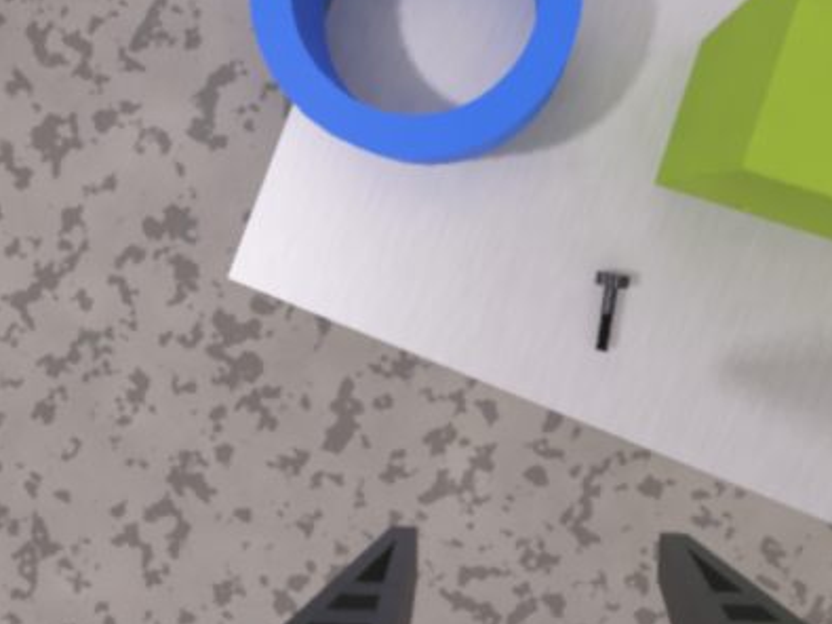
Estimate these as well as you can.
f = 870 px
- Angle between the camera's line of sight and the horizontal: 81 degrees
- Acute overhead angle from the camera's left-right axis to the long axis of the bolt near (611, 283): 82 degrees
